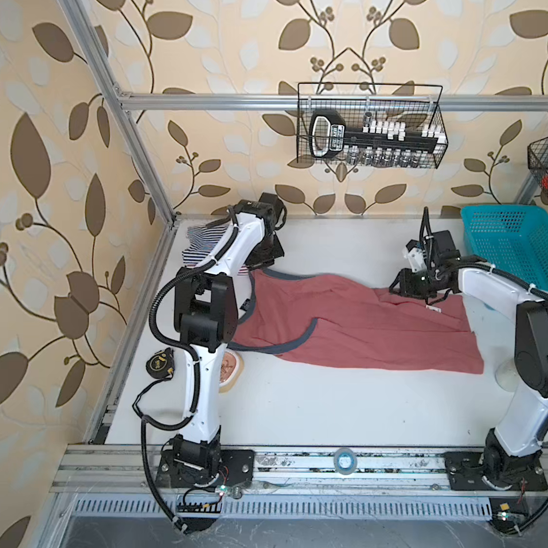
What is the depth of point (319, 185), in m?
1.17
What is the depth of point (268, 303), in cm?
96.4
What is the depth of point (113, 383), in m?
0.93
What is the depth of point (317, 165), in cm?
112.5
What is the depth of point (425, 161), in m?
0.90
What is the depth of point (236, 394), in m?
0.88
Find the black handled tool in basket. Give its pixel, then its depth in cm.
(328, 134), 84.7 cm
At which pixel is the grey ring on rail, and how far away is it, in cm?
(345, 460), 76.7 cm
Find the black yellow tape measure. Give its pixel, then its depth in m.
(161, 364), 0.875 m
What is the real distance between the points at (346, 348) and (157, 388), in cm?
47.5
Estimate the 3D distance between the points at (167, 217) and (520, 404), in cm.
113.9
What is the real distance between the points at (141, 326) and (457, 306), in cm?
87.8
